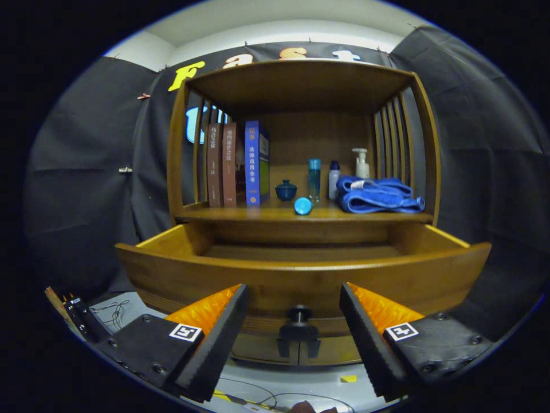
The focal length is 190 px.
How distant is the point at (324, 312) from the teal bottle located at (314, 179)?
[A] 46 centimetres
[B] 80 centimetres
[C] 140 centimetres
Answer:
A
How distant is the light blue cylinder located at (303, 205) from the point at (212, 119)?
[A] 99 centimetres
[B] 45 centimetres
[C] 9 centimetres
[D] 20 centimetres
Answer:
B
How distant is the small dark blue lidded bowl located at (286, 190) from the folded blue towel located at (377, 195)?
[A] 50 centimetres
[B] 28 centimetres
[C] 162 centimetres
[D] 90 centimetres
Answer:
B
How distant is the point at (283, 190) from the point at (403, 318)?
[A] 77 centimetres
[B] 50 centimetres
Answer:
B
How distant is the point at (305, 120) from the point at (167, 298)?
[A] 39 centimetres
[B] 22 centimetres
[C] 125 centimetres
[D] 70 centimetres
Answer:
D
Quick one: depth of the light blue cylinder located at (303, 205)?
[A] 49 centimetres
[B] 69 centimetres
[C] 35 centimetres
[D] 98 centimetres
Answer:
C
